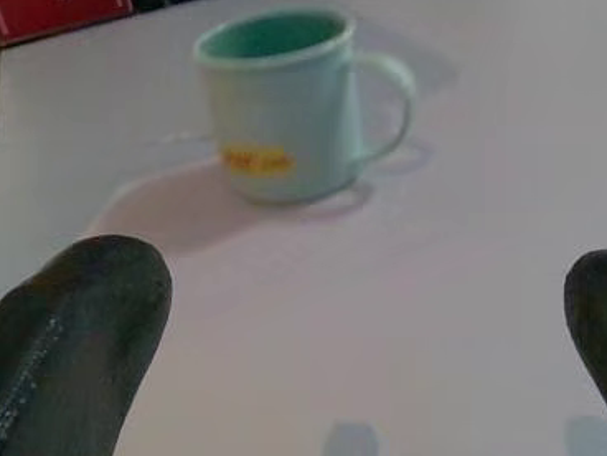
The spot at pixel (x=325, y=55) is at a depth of 30.1 centimetres.
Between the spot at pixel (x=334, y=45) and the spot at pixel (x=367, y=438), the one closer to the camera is the spot at pixel (x=367, y=438).
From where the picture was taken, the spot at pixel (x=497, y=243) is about 29.1 centimetres away.
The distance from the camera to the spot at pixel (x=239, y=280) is 29.6 centimetres.
